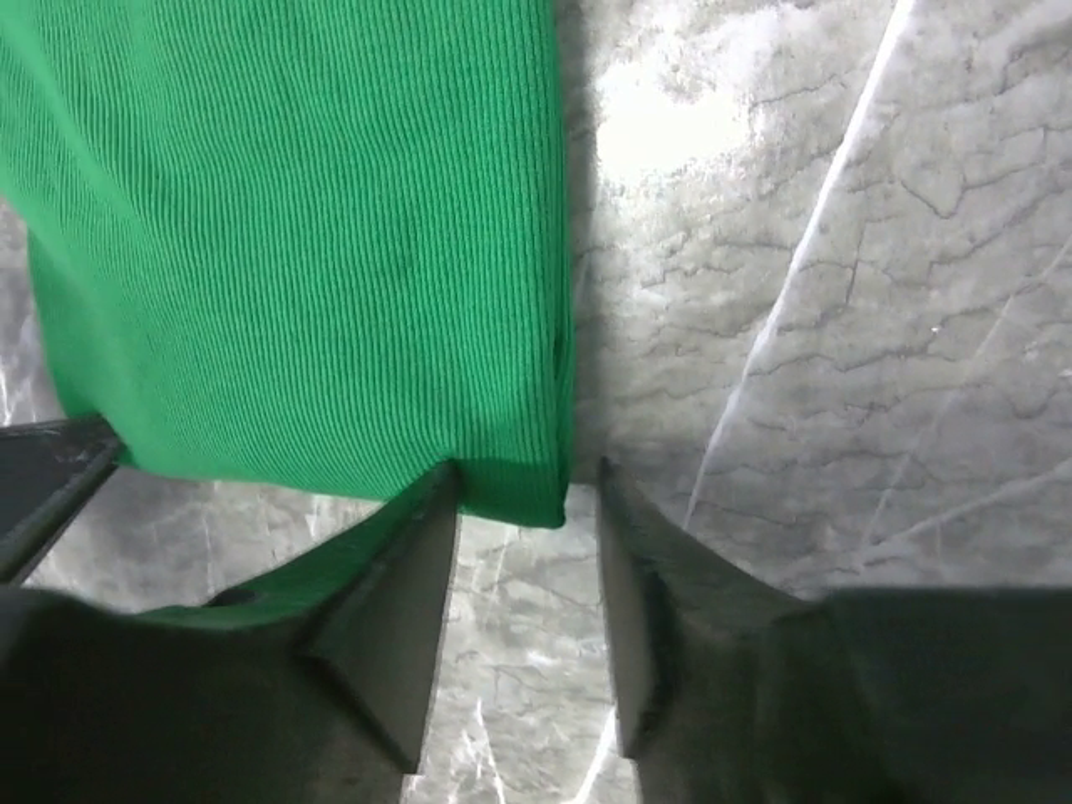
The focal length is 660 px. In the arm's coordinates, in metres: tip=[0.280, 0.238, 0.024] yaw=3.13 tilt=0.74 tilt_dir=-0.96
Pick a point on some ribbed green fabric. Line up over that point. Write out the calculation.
Ribbed green fabric: pixel (292, 205)
Going straight down, the gripper lands at: (526, 480)
Error right in the image ≈ -0.053 m
Error up in the image ≈ 0.059 m
Image right, in the arm's axes = (cos(yaw), sin(yaw)) = (cos(3.13), sin(3.13)) = (-1.000, 0.012)
Image up, in the arm's axes = (-sin(yaw), cos(yaw)) = (-0.012, -1.000)
Move = error right × image right + error up × image up = -0.053 × (-1.000, 0.012) + 0.059 × (-0.012, -1.000) = (0.052, -0.060) m
Target = tip + move = (0.280, 0.238) + (0.052, -0.060) = (0.332, 0.178) m
Length of the move = √(0.052² + (-0.060)²) = 0.079 m
Already lined up (within 0.02 m)? 0.079 ≥ 0.02, so no
